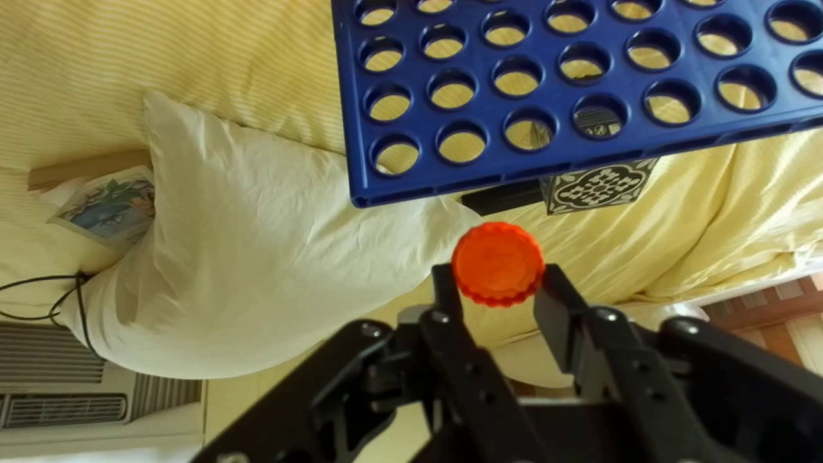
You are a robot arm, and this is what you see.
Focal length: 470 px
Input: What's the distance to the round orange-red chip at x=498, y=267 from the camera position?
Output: 15.7 centimetres.
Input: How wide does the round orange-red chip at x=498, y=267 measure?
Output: 3.0 centimetres.
